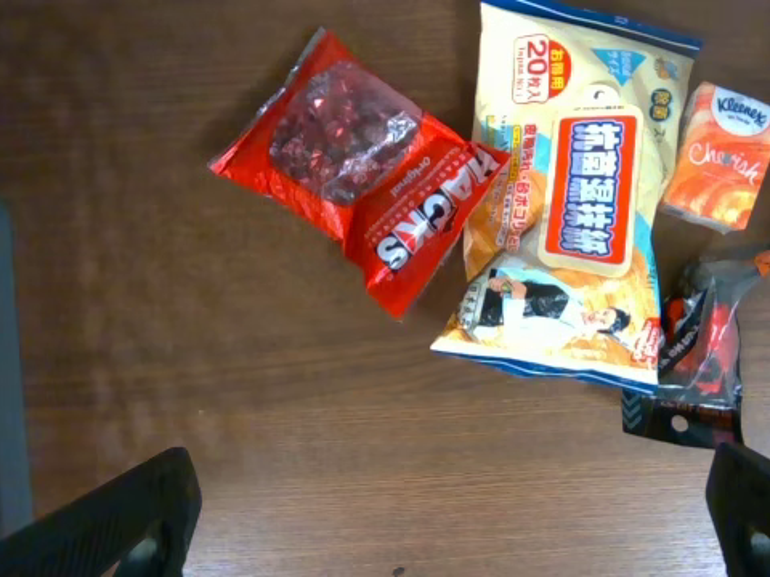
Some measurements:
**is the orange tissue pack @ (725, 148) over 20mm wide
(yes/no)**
Yes.

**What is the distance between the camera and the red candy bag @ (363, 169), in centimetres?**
That's 30.5cm.

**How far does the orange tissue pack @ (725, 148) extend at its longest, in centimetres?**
I'd put the orange tissue pack @ (725, 148) at 7.8cm.

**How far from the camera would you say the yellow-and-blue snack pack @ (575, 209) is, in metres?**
Roughly 0.292m.

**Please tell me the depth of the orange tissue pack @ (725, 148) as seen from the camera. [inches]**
Somewhere near 11.8in.

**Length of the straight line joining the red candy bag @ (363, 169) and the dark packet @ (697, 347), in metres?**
About 0.218m.

